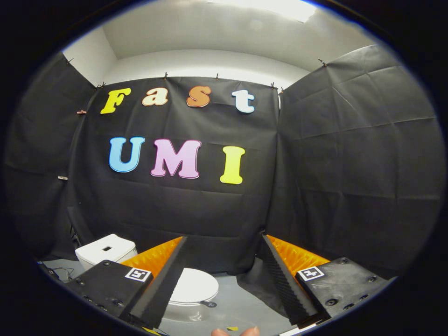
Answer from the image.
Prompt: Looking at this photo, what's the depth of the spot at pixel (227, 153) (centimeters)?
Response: Approximately 112.7cm.

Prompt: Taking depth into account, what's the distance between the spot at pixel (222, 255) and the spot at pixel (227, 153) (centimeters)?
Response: Approximately 97.1cm.

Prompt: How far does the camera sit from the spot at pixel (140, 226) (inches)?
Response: Approximately 39.1in.

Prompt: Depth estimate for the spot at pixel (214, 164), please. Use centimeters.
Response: Approximately 110.8cm.

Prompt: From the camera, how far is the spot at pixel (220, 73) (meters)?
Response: Approximately 1.204m.

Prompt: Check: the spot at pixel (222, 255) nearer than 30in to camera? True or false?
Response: False.

